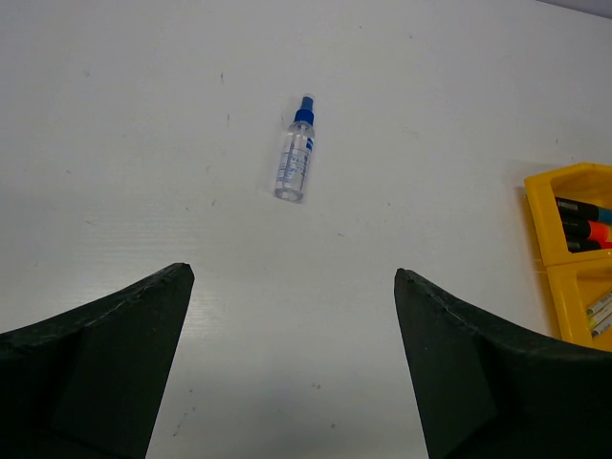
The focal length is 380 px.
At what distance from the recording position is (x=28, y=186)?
34.7cm

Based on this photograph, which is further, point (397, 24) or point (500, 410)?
point (397, 24)

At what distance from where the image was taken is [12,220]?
0.335 meters

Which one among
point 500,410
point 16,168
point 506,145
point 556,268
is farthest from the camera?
point 506,145

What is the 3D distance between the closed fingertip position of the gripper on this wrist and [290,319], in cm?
24.1

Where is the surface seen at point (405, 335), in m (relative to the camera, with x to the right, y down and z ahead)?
(0.035, 0.036, 0.133)

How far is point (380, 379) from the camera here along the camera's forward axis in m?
0.388

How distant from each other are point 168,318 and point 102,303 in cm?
3.1

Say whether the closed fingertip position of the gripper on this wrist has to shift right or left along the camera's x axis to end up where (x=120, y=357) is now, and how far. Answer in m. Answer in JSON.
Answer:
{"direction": "left", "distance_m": 0.042}

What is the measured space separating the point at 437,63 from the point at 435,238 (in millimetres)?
275

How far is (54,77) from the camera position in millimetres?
384

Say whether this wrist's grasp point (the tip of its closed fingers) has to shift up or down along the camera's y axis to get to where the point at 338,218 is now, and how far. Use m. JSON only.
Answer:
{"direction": "up", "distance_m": 0.033}

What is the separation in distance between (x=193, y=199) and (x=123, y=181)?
0.229ft

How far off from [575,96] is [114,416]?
77.6 cm

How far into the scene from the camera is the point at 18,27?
1.276 ft

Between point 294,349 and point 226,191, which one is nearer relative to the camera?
point 294,349

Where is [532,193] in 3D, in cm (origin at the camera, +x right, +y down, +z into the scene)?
(29.5, -5.1, 48.6)

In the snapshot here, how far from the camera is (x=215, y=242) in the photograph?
38.2 centimetres

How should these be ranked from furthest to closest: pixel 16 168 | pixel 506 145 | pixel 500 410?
1. pixel 506 145
2. pixel 16 168
3. pixel 500 410

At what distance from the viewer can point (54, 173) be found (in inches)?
14.05

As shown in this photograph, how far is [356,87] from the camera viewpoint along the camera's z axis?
1.617 feet

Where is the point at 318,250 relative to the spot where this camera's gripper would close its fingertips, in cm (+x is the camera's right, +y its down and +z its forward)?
(2.0, 0.2, 26.1)

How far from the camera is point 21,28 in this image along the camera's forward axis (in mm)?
389

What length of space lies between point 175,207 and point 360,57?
32.4 centimetres

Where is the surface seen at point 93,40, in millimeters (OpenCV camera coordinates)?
(-234, -211, 408)

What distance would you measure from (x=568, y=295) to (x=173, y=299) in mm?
477

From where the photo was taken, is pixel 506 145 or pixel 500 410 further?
pixel 506 145
